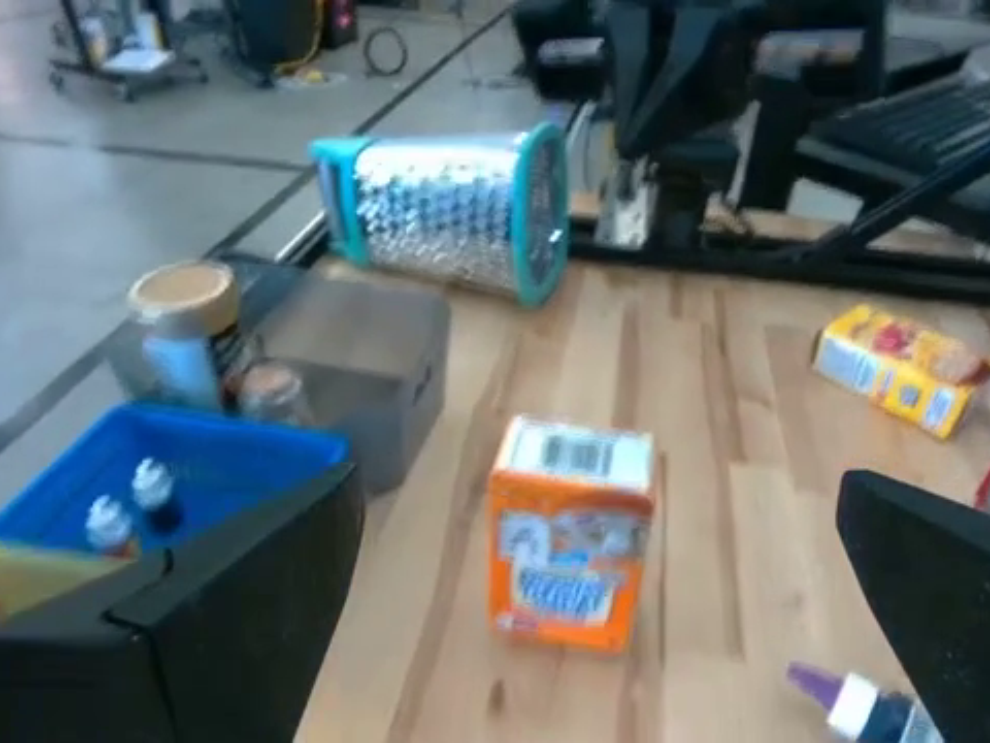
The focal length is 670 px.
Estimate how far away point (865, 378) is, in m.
0.536
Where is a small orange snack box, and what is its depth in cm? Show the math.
Location: (572, 473)
Edges: (488, 523), (644, 545)
Size in pixels = √((644 - 488)² + (545 - 523)²) = 158 px
True size ≈ 7.0 cm
Depth = focal length · true size / size in pixels = 670 · 7.0 / 158 = 29.7 cm
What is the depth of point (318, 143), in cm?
64.1
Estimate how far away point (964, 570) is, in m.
0.080
